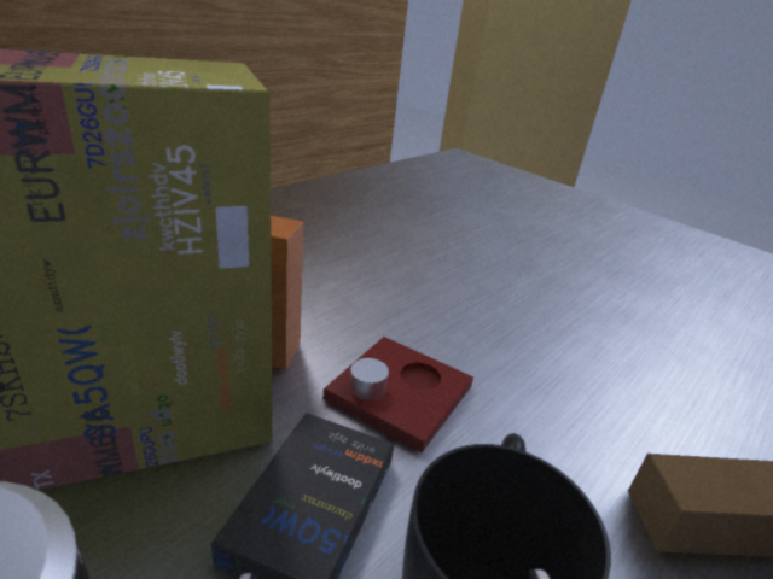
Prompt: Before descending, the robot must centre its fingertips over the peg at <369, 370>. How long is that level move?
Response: ~15.8 centimeters

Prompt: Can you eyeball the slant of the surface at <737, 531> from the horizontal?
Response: ~90°

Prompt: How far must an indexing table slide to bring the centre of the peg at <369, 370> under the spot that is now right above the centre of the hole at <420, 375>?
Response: ~3.9 centimeters

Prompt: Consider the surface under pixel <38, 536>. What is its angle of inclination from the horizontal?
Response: ~0°

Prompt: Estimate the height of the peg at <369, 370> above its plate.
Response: ~1.4 centimeters

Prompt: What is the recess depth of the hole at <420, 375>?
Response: ~0.5 centimeters

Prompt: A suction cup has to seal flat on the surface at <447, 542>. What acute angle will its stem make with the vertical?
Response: ~82°

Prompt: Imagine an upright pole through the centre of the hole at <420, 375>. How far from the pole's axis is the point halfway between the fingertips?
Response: ~17.6 centimeters

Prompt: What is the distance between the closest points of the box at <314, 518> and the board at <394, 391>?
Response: ~1.7 centimeters

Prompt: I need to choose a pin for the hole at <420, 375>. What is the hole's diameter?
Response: ~2.8 centimeters

